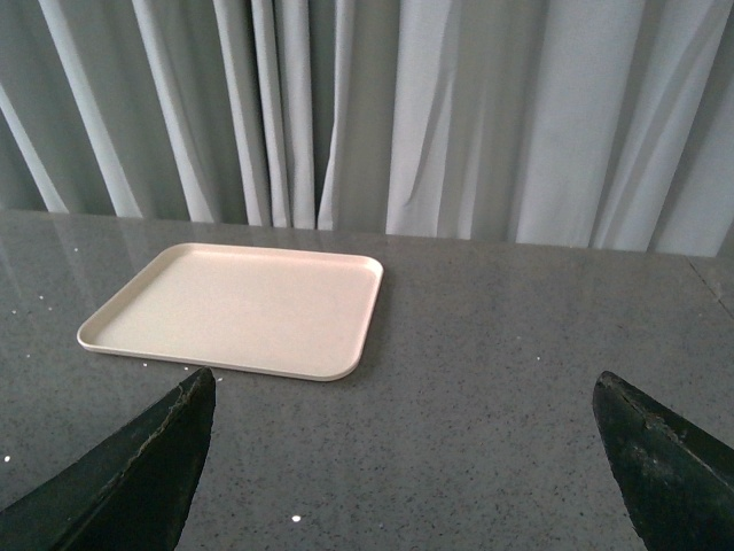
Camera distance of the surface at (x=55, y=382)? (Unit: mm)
It's 435 millimeters away.
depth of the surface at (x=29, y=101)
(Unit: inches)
That's 27.0 inches.
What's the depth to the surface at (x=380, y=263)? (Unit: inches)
Somewhere near 24.6 inches.
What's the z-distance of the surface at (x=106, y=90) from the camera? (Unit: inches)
Roughly 25.7 inches.
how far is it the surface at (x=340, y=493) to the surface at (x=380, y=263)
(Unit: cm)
I get 34.1 centimeters.
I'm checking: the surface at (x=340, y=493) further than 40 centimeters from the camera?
No
